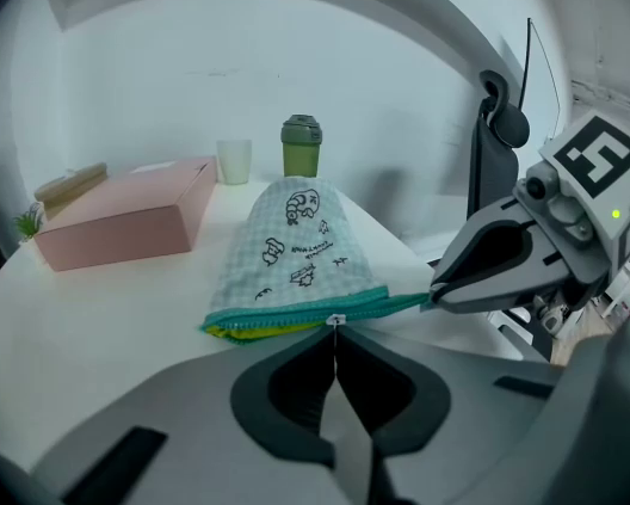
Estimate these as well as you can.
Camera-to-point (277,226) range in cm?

16.6 centimeters

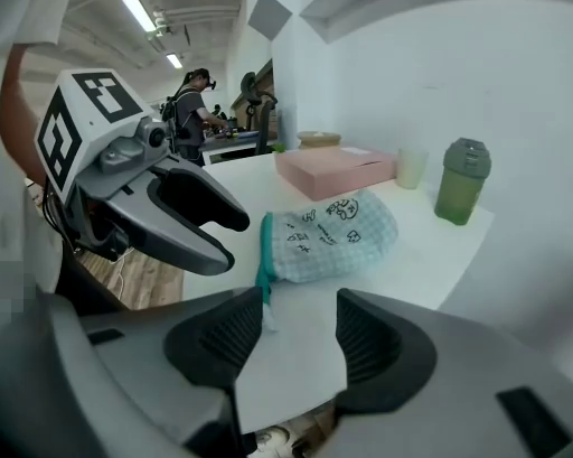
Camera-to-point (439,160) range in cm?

38.2 centimeters

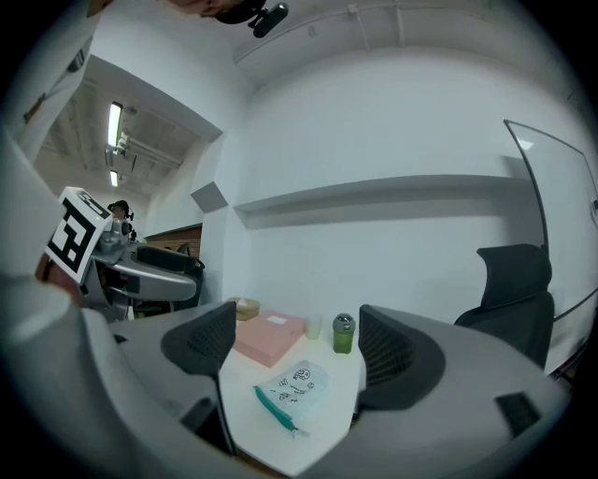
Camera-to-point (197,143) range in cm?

188.4 centimeters

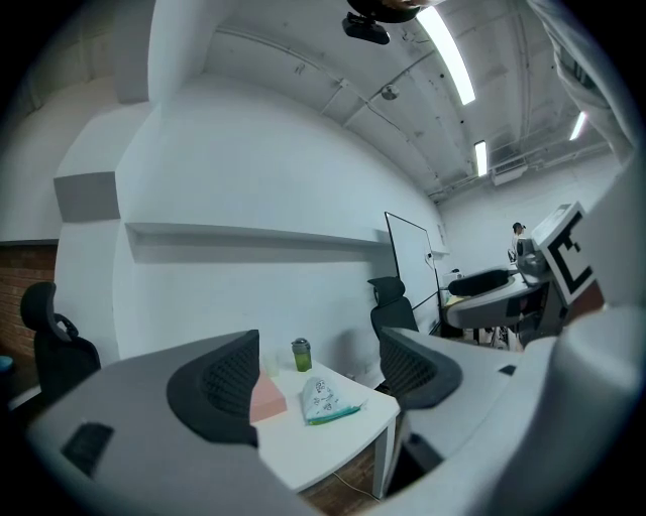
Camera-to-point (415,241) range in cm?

154.6 centimeters

